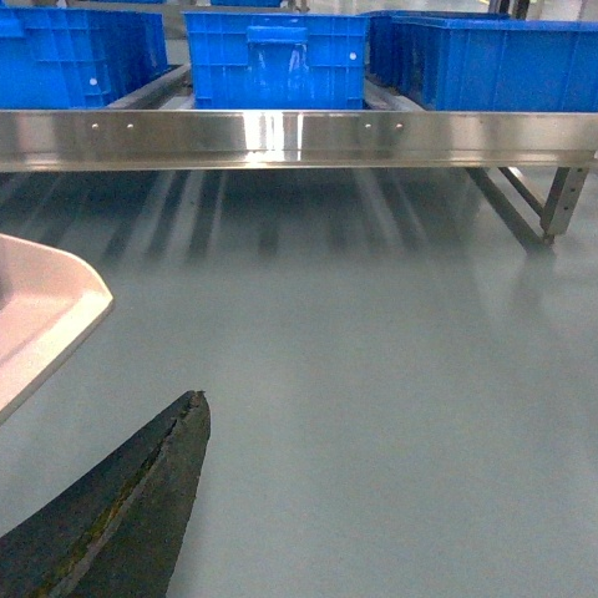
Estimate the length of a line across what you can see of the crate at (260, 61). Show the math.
True size ≈ 29.5 cm
Edges: (191, 61), (363, 61)
Size in pixels = 363 - 191 = 172 px
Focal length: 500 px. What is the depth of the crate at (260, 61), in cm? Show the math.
Depth = focal length · true size / size in pixels = 500 · 29.5 / 172 = 85.8 cm
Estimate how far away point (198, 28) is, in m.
0.832
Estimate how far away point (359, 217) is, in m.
1.371
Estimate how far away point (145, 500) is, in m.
0.075
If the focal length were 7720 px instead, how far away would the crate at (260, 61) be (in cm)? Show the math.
Depth = focal length · true size / size in pixels = 7720 · 29.5 / 172 = 1324.1 cm
